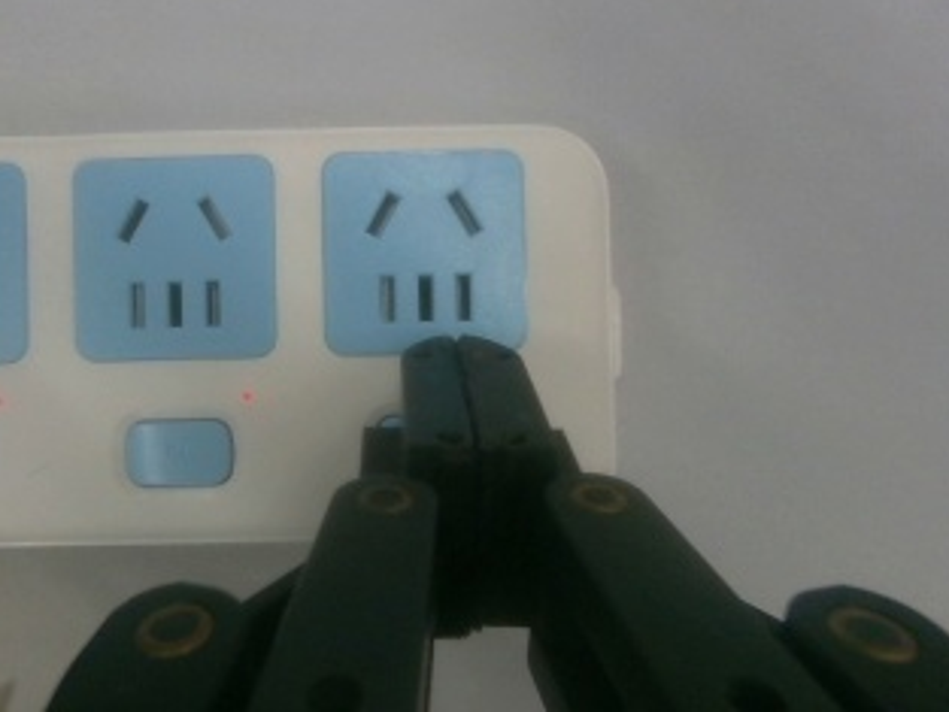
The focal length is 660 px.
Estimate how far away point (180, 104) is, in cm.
14.2
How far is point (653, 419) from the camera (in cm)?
14.1
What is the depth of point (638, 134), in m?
0.14
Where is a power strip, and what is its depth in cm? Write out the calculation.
Pixel: (86, 325)
Edge pixels: (180, 136), (188, 542)
Size in the image = √((188 - 180)² + (542 - 136)²) = 406 px
Physical size ≈ 6.9 cm
Depth = focal length · physical size / size in the image = 660 · 6.9 / 406 = 11.2 cm
